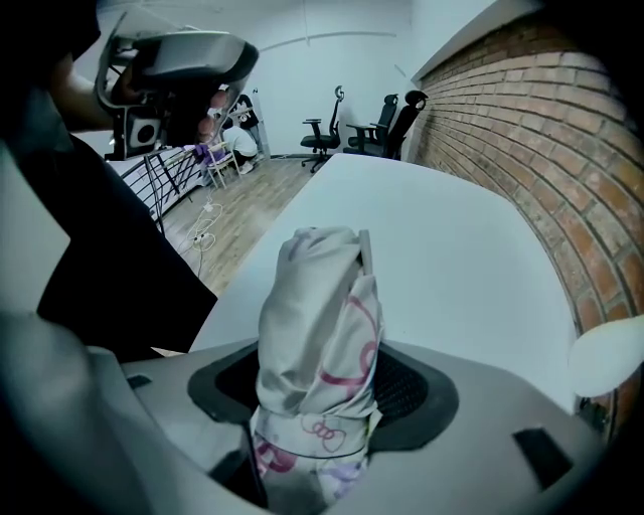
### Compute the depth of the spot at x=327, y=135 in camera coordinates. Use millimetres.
1754 mm.

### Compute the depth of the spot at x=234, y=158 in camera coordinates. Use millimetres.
1750 mm.

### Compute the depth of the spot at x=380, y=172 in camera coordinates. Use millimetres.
314 mm.

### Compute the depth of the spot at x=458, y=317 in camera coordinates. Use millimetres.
117 mm.

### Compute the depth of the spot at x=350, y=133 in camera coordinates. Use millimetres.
1844 mm.

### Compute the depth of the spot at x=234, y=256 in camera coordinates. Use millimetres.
1092 mm.

